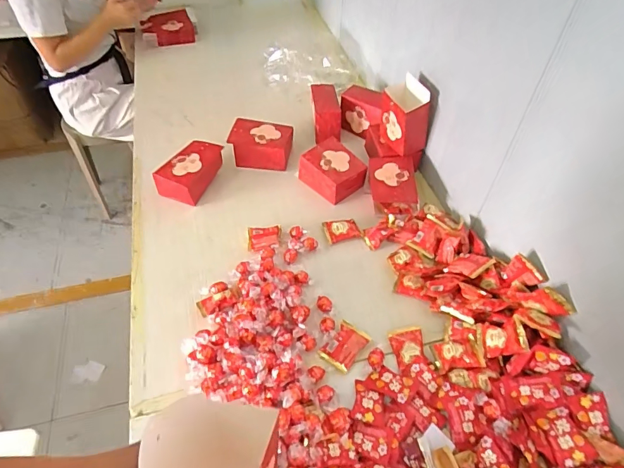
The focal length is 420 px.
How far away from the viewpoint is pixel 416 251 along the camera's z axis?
2.954 ft

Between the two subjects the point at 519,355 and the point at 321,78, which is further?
the point at 321,78

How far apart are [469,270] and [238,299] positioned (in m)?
0.429

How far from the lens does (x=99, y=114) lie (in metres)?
1.652

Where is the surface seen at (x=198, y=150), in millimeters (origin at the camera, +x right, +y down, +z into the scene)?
(-274, -202, 1023)

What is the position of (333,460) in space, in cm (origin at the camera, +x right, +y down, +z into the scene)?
(3.2, 33.6, 62.8)

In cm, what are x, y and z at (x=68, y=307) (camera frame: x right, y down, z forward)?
(-101.1, 30.3, 175.9)

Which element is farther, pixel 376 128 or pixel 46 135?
pixel 46 135

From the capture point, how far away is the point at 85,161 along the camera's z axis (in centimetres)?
210.4

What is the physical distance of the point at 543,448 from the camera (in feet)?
2.026

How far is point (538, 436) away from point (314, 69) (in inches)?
47.22

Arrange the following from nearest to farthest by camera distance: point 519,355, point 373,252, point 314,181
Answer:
1. point 519,355
2. point 373,252
3. point 314,181

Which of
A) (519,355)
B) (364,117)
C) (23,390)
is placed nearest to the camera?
(519,355)

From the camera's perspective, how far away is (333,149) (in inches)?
40.73

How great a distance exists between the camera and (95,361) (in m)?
1.605

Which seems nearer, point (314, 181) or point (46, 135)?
point (314, 181)

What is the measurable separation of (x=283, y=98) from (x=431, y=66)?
50.1 cm

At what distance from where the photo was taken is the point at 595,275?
75.4 cm

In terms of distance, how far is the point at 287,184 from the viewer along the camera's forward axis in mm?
1064

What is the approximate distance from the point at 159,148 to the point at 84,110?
46.8 centimetres

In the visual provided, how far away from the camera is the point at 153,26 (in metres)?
1.608

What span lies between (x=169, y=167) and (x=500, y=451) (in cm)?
86.7

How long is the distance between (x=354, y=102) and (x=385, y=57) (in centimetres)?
26.9
